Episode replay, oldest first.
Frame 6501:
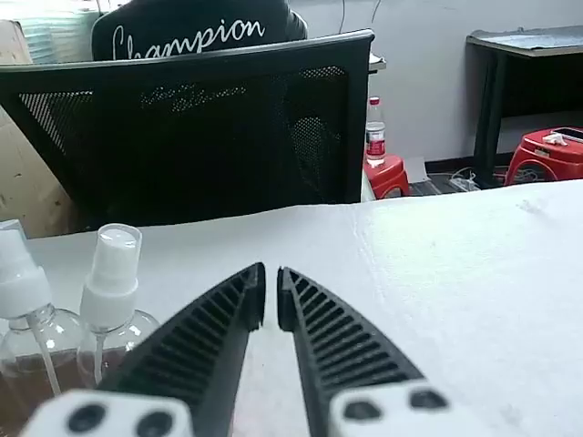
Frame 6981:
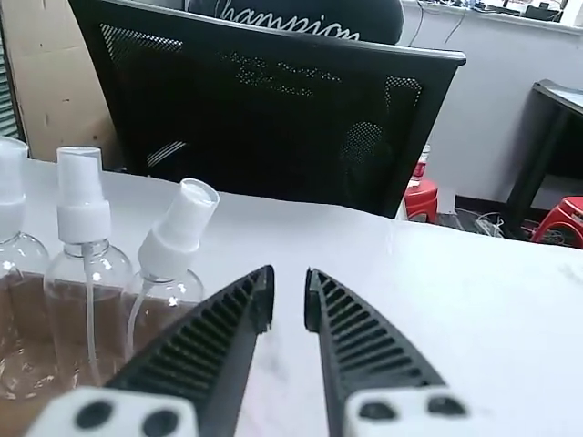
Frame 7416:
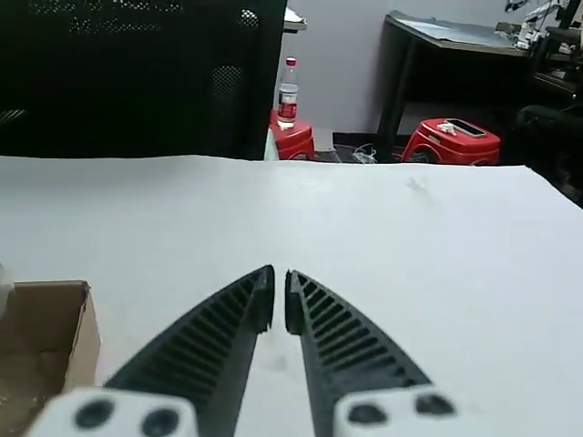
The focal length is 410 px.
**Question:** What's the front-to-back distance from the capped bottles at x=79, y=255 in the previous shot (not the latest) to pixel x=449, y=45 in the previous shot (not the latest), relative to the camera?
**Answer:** 1673 mm

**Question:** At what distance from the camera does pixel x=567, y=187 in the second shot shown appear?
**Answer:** 1974 mm

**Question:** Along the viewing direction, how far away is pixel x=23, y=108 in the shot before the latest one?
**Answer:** 1012 mm

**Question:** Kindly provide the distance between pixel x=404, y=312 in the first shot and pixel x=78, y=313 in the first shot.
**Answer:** 284 mm

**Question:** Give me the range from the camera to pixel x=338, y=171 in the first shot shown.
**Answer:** 581 mm

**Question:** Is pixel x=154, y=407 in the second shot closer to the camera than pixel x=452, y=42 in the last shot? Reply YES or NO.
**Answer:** YES

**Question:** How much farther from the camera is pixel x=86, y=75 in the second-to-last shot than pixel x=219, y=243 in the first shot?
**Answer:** 741 mm

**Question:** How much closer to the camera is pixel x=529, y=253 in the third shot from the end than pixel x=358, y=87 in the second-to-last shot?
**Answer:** 89 mm

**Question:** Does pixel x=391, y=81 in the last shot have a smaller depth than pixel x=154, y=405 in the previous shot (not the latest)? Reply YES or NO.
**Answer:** NO

